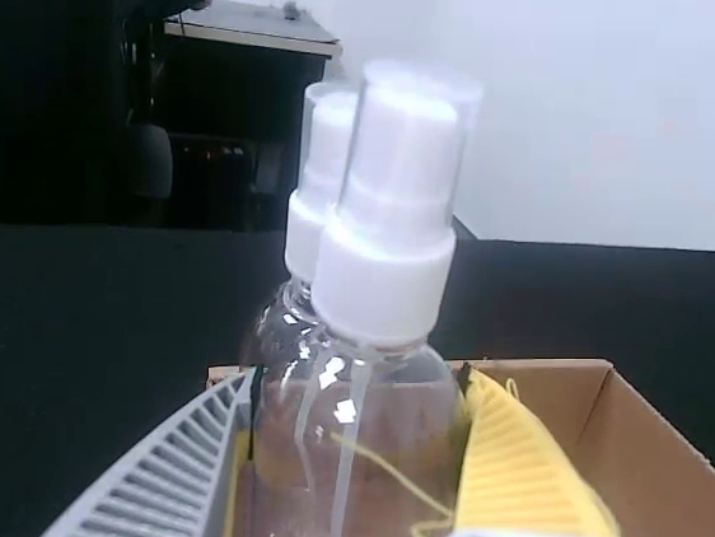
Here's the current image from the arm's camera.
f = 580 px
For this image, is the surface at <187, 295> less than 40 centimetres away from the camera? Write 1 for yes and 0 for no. 1
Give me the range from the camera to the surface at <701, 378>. 36.1 centimetres
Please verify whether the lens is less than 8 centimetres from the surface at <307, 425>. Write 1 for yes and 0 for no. 0
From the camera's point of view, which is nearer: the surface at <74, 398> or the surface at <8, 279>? The surface at <74, 398>
